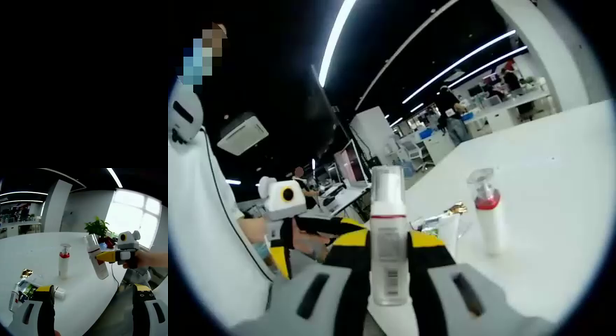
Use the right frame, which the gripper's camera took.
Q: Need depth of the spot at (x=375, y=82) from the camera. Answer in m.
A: 3.38 meters
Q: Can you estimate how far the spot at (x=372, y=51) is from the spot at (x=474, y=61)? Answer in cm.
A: 397 centimeters
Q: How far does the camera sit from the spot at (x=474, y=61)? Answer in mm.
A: 3599 millimeters
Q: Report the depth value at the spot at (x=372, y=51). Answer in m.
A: 2.18 meters
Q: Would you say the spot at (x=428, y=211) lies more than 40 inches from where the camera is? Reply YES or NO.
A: NO
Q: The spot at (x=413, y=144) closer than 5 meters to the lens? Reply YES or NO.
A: YES
